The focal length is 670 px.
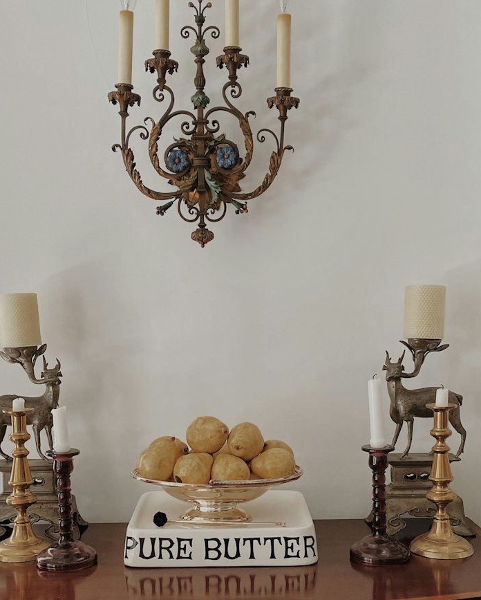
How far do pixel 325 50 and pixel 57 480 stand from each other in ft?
3.68

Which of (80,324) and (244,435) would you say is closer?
(244,435)

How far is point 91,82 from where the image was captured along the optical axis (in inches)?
61.5

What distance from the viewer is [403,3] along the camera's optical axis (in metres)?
1.59

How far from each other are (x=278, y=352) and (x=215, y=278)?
23 cm

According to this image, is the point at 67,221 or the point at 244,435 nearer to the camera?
the point at 244,435

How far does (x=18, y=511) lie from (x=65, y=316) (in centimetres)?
47

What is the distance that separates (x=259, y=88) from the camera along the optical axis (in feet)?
5.16

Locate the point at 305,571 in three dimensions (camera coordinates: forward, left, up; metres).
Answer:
(1.22, -0.12, -0.51)

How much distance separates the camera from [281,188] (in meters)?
1.57

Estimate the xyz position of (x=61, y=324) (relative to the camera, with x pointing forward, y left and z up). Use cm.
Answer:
(156, 42, -6)

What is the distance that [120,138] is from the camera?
60.6 inches

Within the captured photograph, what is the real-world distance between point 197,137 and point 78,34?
38cm

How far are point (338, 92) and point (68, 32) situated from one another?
0.64 m

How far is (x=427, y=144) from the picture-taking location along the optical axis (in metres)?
1.59

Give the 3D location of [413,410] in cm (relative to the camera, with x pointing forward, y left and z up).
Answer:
(142, -37, -23)

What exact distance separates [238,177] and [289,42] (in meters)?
0.30

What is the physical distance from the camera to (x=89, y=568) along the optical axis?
48.9 inches

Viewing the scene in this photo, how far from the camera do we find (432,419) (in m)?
1.54

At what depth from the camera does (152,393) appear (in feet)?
5.13
